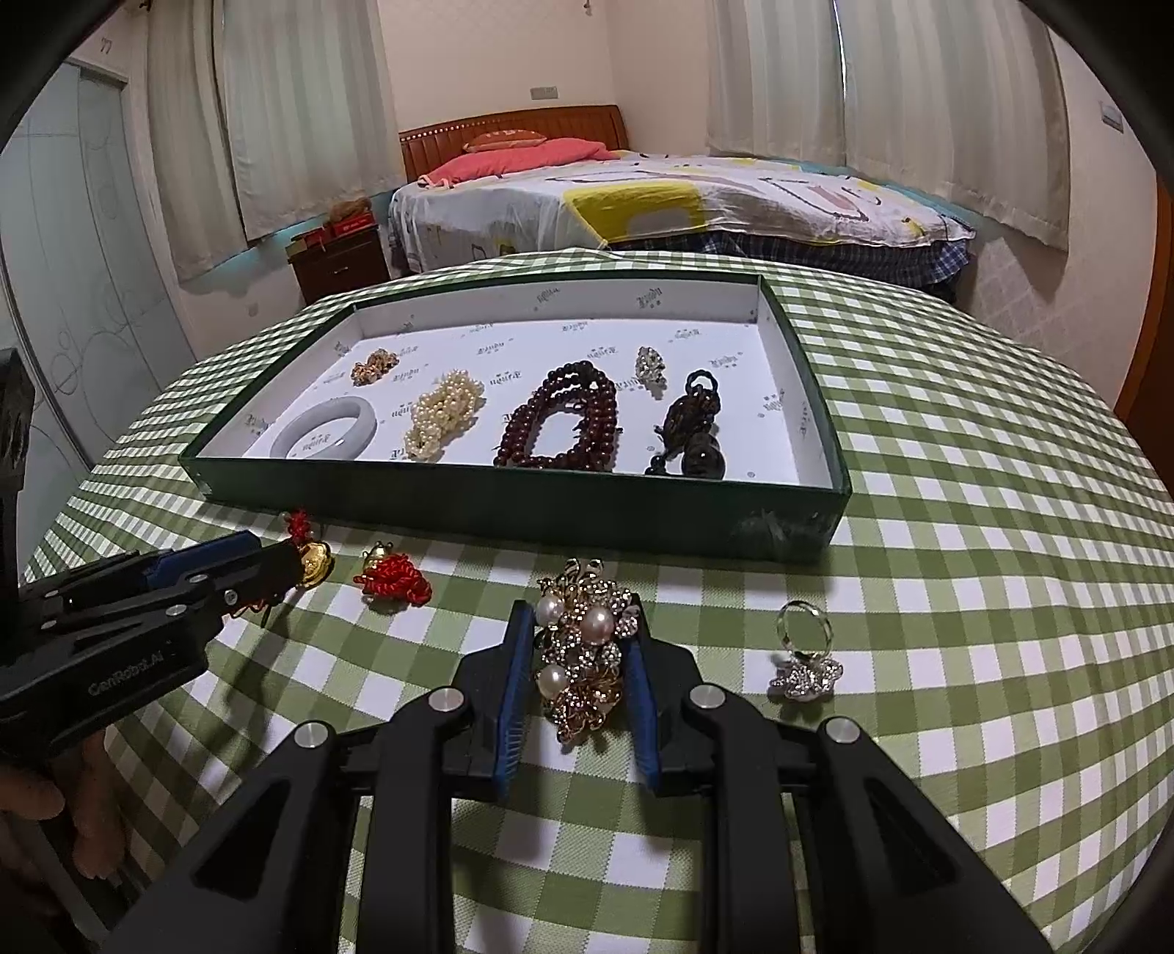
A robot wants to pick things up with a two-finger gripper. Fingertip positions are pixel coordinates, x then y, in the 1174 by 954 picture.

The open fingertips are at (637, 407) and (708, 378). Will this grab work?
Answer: No

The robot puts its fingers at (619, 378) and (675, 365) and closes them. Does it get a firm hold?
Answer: Yes

